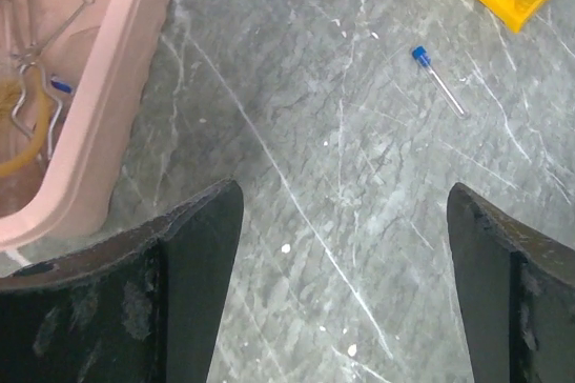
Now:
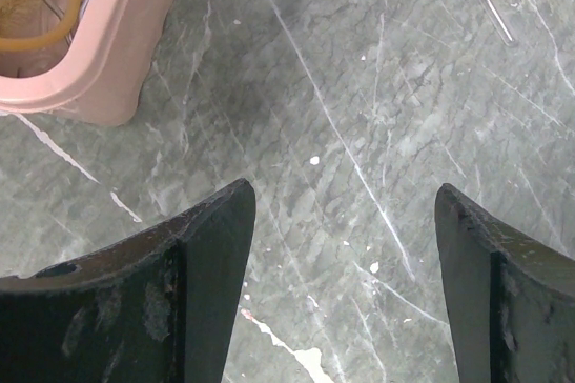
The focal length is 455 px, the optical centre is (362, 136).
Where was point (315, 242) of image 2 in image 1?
[292, 331]
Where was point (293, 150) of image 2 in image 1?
[265, 241]
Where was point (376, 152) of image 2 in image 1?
[345, 233]
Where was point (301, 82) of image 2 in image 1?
[267, 173]
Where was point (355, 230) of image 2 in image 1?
[331, 314]
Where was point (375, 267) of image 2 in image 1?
[353, 350]
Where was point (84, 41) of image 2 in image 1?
[56, 176]
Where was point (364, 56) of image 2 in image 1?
[326, 141]
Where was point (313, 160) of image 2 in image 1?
[285, 248]
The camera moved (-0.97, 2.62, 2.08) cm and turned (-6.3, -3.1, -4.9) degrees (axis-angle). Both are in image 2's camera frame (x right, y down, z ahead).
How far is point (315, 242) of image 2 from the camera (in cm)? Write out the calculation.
In image 1: (292, 331)
Lens distortion: small
With the camera's turn undone = (292, 331) rotated by (6.3, 3.1, 4.9) degrees = (306, 268)
Shift in y = 268 - 242 = 26 px
Pixels from centre = 268 - 136 = 132 px
Depth = (focal length * move down - pixels from centre * move ahead) / shift = (455 * 2.62 - 132 * 2.08) / 26 = (1192.1 - 274.56) / 26 = 917.54 / 26 = 35.3 cm
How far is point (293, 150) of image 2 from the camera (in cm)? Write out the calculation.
In image 1: (265, 241)
Lens distortion: small
With the camera's turn undone = (265, 241) rotated by (6.3, 3.1, 4.9) degrees = (286, 181)
Shift in y = 181 - 150 = 31 px
Pixels from centre = 181 - 136 = 45 px
Depth = (focal length * move down - pixels from centre * move ahead) / shift = (455 * 2.62 - 45 * 2.08) / 31 = (1192.1 - 93.6) / 31 = 1098.5 / 31 = 35.4 cm
